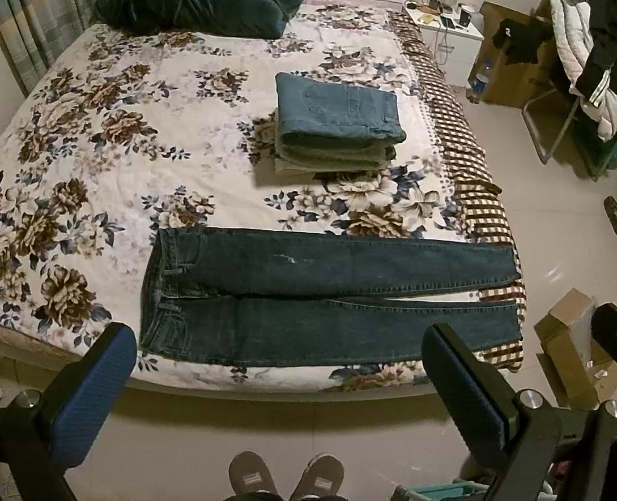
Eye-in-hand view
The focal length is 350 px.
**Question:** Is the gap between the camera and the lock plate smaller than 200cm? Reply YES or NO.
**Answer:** no lock plate in view

